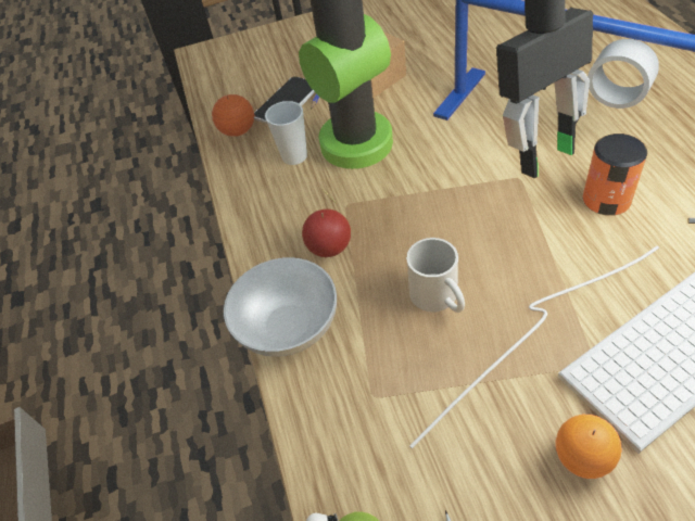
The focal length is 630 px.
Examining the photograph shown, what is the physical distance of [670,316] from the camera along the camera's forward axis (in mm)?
838

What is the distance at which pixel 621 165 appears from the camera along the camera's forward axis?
2.952ft

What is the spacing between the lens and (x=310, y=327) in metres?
0.911

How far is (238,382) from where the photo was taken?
1.687m

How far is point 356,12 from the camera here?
0.932 m

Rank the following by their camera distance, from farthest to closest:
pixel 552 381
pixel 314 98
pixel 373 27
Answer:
pixel 314 98 → pixel 373 27 → pixel 552 381

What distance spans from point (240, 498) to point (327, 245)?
824 millimetres

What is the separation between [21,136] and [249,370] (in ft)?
5.064

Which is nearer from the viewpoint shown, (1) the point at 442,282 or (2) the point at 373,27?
(1) the point at 442,282

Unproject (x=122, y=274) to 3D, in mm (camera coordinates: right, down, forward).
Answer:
(-711, 43, 1986)

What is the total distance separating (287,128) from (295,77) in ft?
0.925

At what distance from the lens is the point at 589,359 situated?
0.812 metres

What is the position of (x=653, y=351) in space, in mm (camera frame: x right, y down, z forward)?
(395, 117, 809)

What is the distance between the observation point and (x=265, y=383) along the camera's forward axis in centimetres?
86.7

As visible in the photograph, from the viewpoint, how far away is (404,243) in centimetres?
99.6

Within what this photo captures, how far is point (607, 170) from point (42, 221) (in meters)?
1.917
